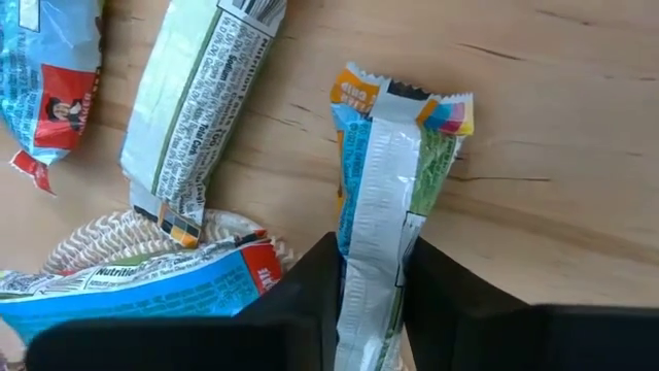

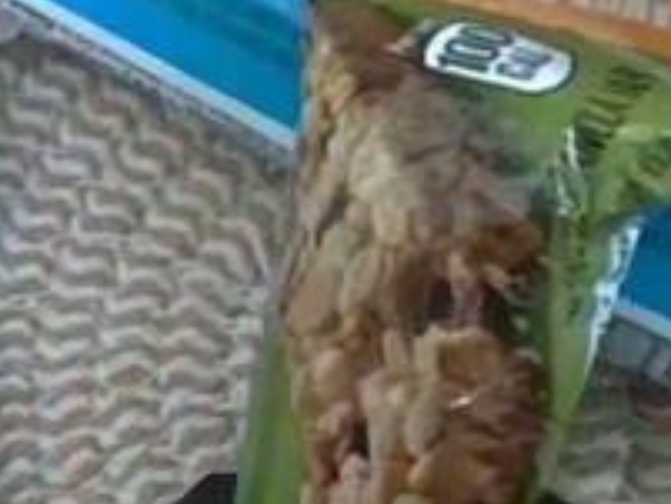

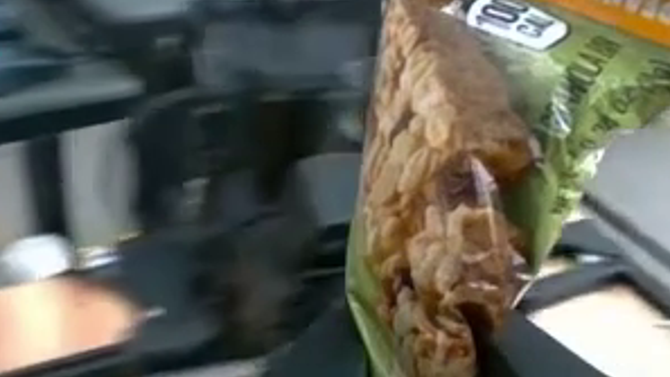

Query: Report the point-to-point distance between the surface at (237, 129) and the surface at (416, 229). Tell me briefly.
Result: Around 0.257 meters, point to point.
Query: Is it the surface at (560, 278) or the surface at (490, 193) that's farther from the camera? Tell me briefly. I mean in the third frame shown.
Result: The surface at (560, 278) is further.
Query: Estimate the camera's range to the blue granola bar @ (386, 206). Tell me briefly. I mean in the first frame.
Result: About 0.089 meters.
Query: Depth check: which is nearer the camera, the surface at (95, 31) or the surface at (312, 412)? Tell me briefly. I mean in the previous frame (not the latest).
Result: The surface at (312, 412) is the nearer one.
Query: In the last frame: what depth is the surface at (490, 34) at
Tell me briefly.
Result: The camera is 0.096 meters from the surface at (490, 34).
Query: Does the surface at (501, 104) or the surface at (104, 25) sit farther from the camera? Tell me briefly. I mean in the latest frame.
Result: It would be the surface at (104, 25).
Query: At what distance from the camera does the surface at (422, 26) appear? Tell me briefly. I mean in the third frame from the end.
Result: 0.098 meters from the camera.
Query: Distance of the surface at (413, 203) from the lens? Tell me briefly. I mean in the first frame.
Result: Approximately 0.088 meters.
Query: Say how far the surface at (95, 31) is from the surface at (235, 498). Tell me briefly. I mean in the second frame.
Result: Roughly 0.055 meters in a straight line.
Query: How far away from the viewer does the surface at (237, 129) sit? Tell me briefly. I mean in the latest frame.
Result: 0.339 meters or so.
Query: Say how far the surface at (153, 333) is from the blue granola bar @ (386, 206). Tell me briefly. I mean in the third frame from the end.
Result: I'd say 0.064 meters.
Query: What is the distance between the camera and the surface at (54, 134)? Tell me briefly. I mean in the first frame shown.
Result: About 0.120 meters from the camera.
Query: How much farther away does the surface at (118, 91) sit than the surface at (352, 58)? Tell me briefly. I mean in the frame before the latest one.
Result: It's 0.055 meters deeper.
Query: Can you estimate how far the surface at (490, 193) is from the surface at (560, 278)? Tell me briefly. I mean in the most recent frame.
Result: Straight line: 0.604 meters.
